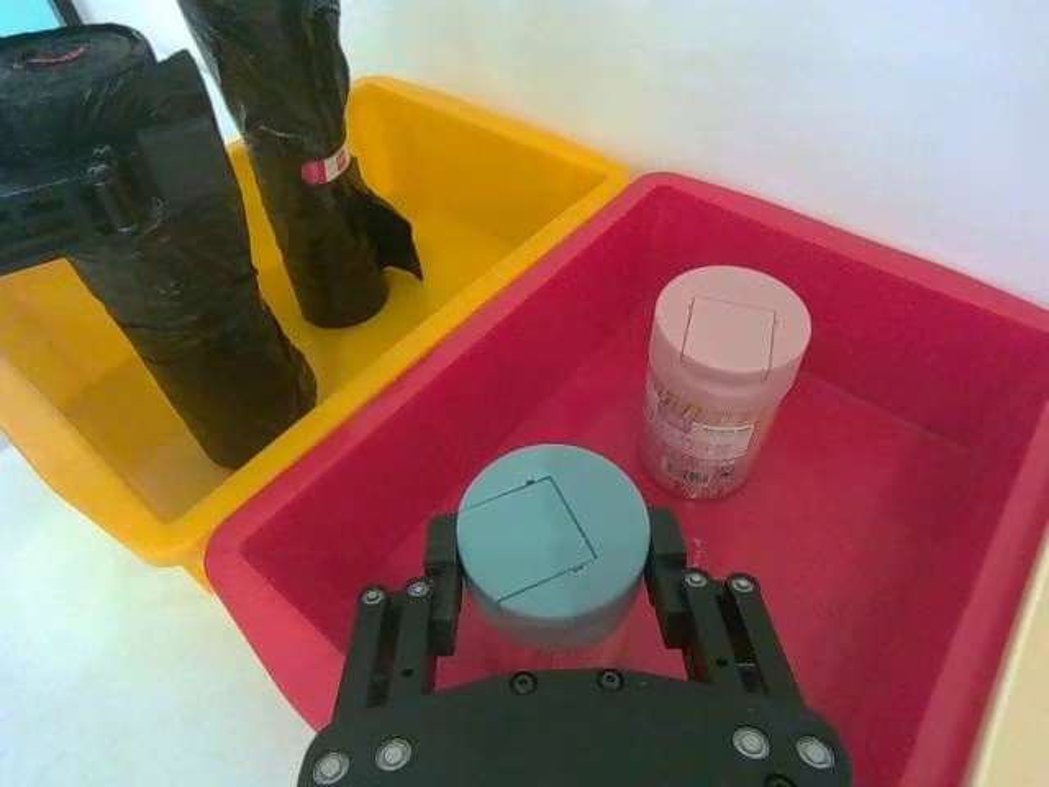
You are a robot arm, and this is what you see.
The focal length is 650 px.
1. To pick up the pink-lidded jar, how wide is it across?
0.046 metres
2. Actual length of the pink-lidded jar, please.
0.085 metres
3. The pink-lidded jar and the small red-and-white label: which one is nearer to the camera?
the pink-lidded jar
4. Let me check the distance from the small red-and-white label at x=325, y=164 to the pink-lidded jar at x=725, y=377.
0.177 metres
